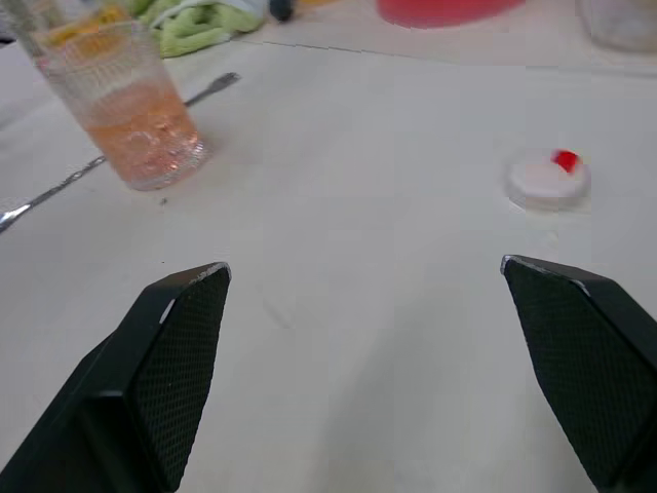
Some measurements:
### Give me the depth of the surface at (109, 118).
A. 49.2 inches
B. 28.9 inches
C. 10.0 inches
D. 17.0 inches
C

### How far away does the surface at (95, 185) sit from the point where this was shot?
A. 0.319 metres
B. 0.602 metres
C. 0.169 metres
A

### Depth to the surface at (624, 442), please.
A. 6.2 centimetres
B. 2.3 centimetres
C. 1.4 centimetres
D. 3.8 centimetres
A

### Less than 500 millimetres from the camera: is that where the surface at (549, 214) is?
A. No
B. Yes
B

